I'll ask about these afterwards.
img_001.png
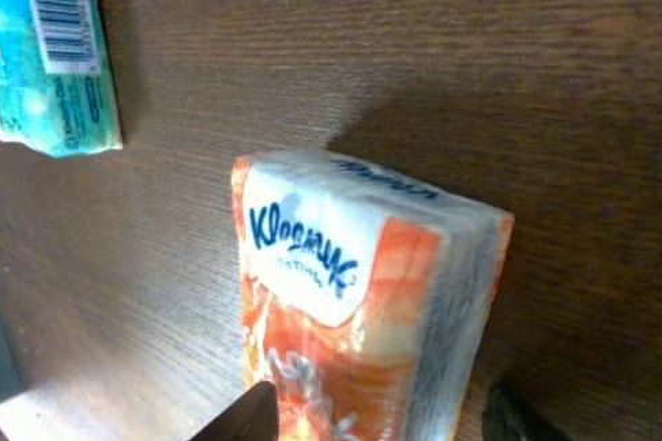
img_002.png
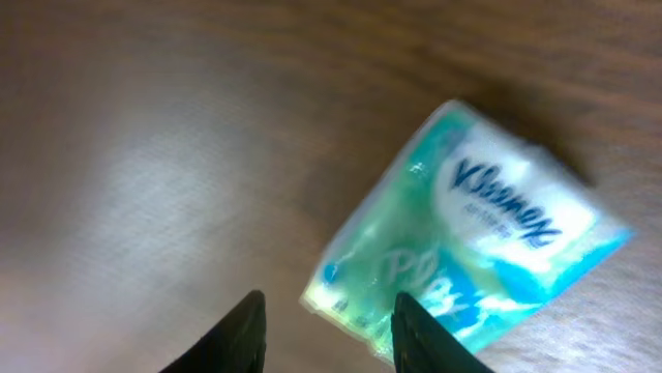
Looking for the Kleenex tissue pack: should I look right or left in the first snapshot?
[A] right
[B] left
[B] left
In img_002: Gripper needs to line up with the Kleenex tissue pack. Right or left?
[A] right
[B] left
[A] right
